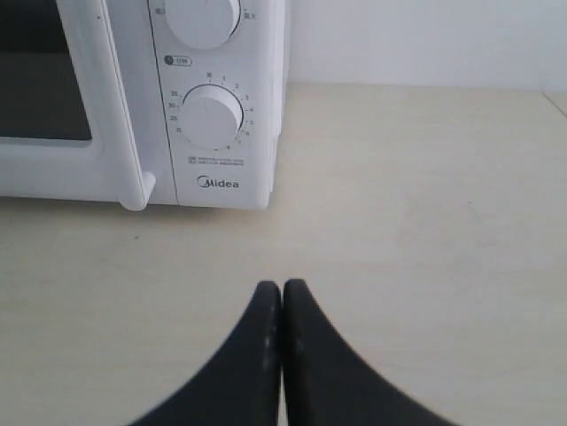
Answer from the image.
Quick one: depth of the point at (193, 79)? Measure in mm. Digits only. 311
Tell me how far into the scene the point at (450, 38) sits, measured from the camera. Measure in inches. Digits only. 23.8
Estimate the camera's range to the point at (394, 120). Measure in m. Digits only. 0.566
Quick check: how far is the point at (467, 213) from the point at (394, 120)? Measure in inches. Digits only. 7.6
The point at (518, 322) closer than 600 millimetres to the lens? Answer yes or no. yes
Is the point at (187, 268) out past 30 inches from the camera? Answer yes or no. no
